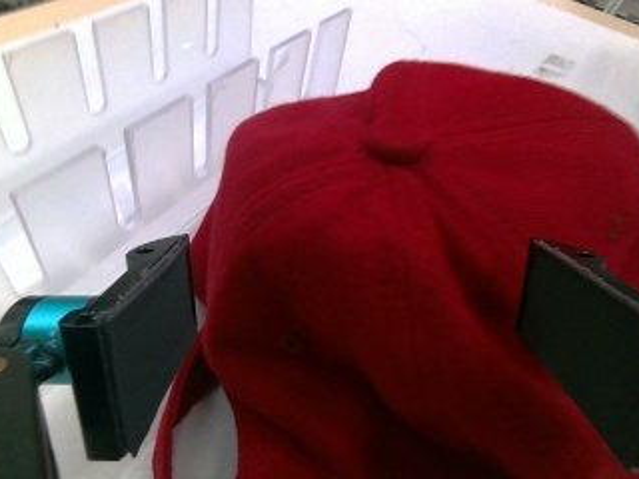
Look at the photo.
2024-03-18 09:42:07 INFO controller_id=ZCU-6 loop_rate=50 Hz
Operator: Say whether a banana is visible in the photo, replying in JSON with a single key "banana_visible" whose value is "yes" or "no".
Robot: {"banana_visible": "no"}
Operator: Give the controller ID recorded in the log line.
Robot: The controller ID recorded in the log line is ZCU-6.
Operator: camera distance: the spot at (x=322, y=60) less than the red cap located at (x=408, y=270)? (yes/no)
Robot: No
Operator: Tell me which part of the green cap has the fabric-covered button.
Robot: The cap is red, not green, and its button is at the top of the crown.
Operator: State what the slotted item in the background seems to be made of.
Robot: It seems to be made of translucent plastic.
